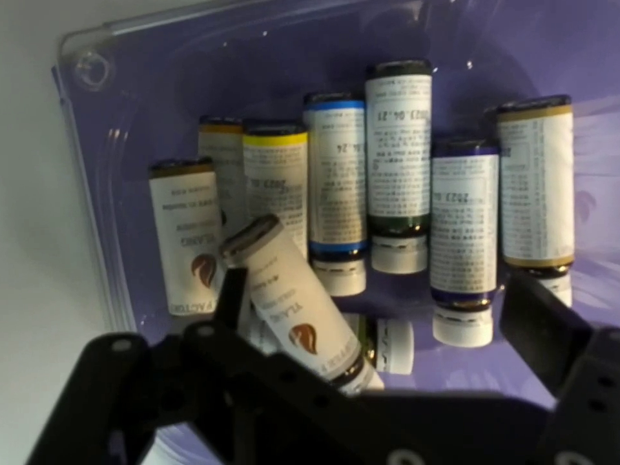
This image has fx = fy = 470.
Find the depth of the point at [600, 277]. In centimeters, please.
19.5 cm
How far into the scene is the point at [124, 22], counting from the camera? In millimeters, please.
204 mm
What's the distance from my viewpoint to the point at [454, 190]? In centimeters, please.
17.4 cm
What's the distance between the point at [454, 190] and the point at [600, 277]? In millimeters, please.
75 mm
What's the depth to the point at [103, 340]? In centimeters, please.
10.5 cm
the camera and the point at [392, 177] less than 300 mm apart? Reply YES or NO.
YES
